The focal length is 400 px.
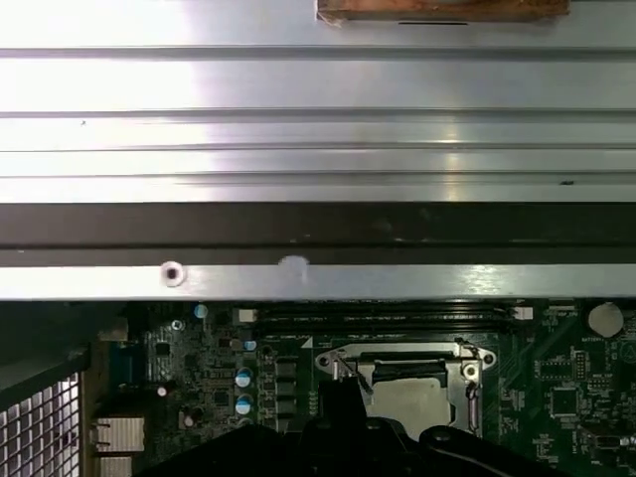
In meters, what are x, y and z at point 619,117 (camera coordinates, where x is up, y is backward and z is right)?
(0.083, -0.258, 0.201)

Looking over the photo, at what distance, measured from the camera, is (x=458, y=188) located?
0.849ft

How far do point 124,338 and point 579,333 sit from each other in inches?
9.84

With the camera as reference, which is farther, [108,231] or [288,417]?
[288,417]

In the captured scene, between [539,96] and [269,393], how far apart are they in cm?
25.0

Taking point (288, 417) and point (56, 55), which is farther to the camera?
point (56, 55)

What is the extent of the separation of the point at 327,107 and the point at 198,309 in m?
0.146

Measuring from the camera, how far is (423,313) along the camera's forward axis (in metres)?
0.221

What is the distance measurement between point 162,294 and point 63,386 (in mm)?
138

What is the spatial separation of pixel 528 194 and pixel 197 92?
0.742 feet

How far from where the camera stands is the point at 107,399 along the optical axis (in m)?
0.204

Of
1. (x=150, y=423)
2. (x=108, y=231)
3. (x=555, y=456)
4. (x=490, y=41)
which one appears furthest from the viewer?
(x=490, y=41)

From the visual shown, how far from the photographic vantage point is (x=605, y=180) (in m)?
0.263

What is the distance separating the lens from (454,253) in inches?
2.94

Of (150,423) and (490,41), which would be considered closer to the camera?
(150,423)

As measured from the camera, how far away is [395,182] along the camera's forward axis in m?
0.259

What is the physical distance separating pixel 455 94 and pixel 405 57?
40 millimetres

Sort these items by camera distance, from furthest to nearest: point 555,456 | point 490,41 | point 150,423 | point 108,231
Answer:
point 490,41 → point 555,456 → point 150,423 → point 108,231

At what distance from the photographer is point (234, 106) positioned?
249mm

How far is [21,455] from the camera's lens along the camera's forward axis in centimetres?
14.6

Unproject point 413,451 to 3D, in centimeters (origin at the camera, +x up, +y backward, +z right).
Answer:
(-5.4, -10.1, 2.5)

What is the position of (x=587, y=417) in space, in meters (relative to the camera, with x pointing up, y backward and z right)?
(-0.101, -0.225, 0.157)

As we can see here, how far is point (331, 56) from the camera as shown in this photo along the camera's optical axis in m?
0.248
